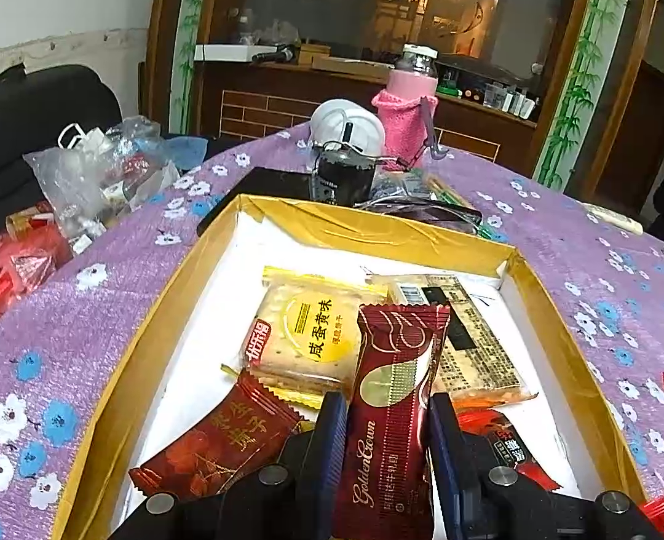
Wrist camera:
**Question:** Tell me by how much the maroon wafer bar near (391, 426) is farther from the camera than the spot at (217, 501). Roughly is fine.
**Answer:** 35 mm.

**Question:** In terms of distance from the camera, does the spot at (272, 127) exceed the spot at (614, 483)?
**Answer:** Yes.

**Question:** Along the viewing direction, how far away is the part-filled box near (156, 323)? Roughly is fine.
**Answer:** 167 mm.

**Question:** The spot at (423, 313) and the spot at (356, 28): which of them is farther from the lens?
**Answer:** The spot at (356, 28).

